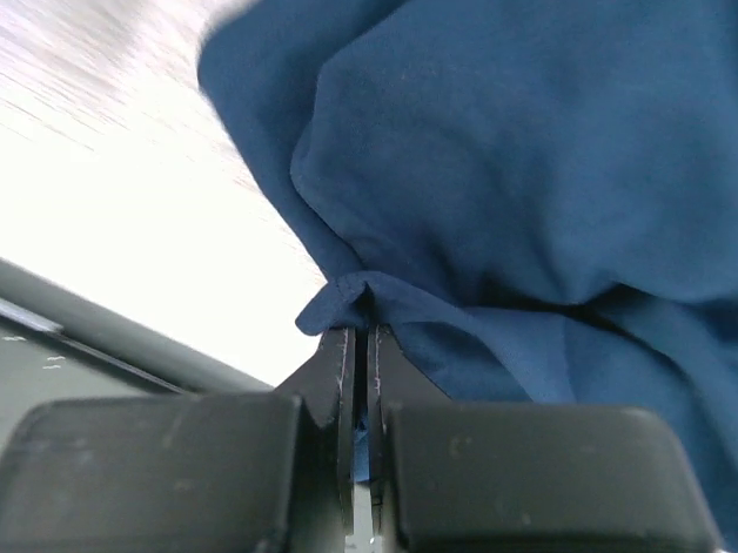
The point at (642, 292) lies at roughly 19 centimetres from the camera.
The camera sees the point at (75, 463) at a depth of 3 centimetres.
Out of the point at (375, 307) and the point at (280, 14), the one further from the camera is the point at (280, 14).
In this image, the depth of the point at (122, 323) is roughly 25 centimetres.
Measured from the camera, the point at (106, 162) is 21 centimetres away.
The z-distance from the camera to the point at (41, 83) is 20 centimetres.
